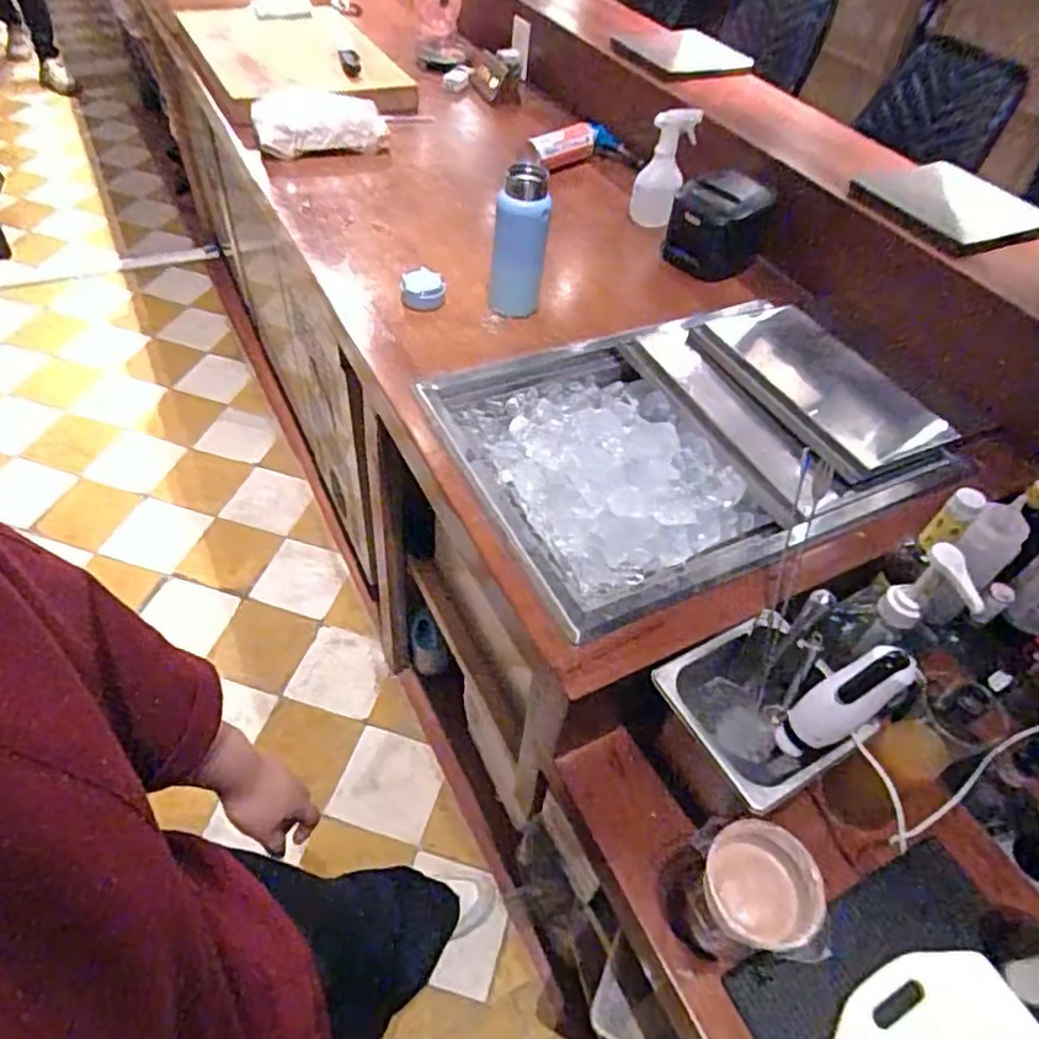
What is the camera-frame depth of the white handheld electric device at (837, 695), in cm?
65.7
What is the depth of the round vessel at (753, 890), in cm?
64.7
